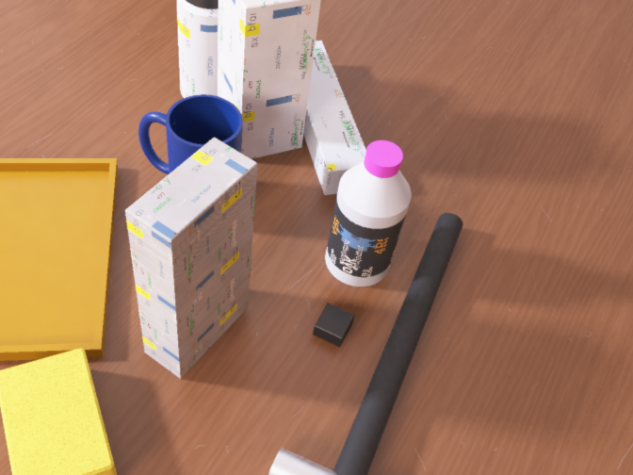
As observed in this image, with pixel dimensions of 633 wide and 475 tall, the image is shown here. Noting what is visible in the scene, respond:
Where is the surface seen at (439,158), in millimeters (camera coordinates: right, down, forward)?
(133, -85, 818)

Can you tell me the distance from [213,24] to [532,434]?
47.8cm

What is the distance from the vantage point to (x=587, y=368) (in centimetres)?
67.2

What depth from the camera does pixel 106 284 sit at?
0.659 m

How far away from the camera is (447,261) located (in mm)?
706

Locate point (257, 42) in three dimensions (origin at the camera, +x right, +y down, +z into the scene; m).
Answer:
(-0.053, -0.174, 0.671)

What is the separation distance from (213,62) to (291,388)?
13.72 inches

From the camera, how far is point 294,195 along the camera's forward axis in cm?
76.2

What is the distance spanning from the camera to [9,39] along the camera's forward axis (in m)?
0.865

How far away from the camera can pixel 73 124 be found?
31.10 inches

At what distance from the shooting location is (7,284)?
656 mm

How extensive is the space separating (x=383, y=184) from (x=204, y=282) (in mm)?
167

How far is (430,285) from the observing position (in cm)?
68.0

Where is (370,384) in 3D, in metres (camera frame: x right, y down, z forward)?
(0.044, 0.120, 0.617)

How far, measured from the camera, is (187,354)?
60.7 centimetres
